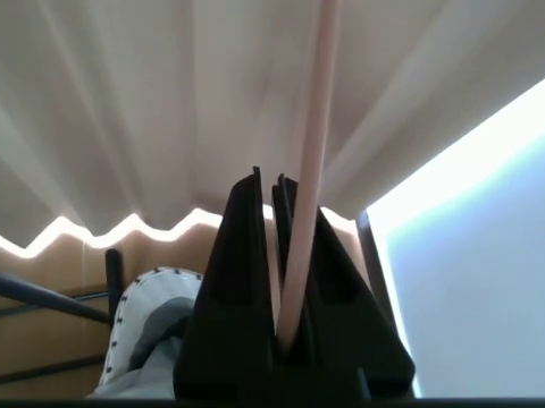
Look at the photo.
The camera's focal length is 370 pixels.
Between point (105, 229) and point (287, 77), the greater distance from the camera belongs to point (105, 229).
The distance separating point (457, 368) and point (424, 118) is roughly 53.6 centimeters.
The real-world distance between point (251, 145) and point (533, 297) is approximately 57.9 centimeters.
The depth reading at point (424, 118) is 74.0 centimeters.
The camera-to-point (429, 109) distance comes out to 72.0 centimeters.
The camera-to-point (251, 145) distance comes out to 79.3 centimeters.
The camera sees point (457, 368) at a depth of 82.2 centimeters.
